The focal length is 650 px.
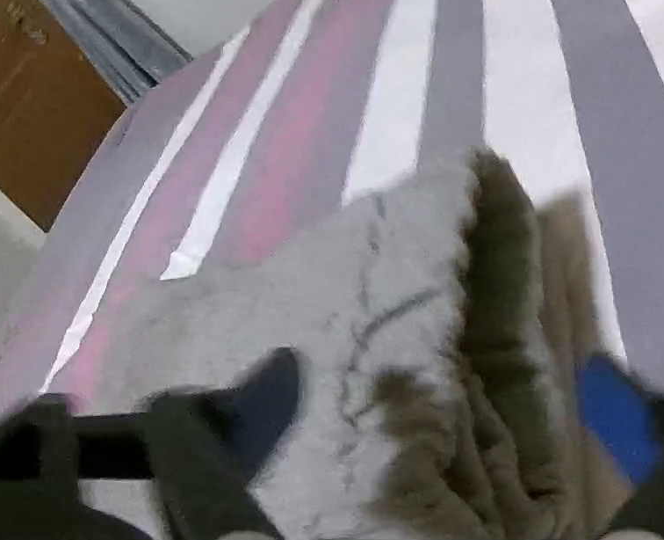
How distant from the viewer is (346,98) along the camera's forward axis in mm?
573

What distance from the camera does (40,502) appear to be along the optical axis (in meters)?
0.07

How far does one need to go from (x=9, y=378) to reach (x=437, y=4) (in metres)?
0.66

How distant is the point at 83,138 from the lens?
2.36 m

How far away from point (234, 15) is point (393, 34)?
1567 millimetres

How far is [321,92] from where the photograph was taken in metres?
0.63

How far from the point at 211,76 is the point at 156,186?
0.937 feet

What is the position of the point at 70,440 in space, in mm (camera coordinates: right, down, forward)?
(-37, 23, 85)

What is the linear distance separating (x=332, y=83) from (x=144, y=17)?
1643 mm

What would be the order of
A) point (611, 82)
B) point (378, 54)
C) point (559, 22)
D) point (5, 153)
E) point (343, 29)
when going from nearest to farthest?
point (611, 82) < point (559, 22) < point (378, 54) < point (343, 29) < point (5, 153)

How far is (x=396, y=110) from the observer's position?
49.2cm

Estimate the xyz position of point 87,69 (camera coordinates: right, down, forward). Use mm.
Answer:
(-886, -677, 2158)

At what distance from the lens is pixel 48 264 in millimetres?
952

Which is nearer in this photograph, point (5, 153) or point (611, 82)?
point (611, 82)

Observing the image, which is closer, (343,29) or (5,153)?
(343,29)

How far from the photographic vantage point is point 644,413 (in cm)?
9.5

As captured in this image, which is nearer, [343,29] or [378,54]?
[378,54]

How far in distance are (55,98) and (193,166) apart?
1815 millimetres

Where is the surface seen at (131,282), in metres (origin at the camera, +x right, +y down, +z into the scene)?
(-0.202, 0.014, 0.646)

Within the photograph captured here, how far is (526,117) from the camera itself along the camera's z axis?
0.37m

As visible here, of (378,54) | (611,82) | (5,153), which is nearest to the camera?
(611,82)

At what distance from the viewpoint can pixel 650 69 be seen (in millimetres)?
319

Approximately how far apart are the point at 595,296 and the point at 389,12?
0.49m
